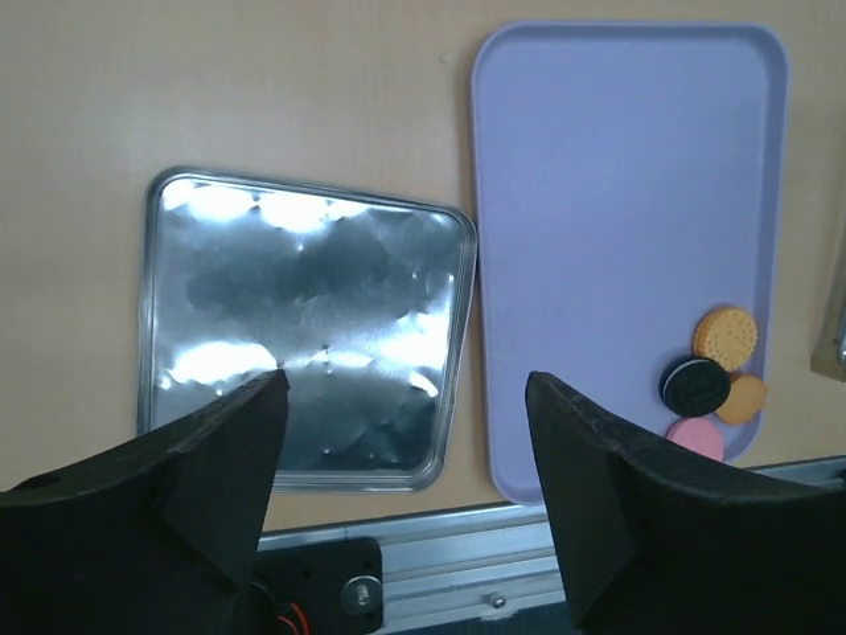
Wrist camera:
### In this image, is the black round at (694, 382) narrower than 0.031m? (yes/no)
No.

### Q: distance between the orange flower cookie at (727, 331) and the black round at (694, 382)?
0.045m.

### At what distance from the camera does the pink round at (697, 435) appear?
0.378m.

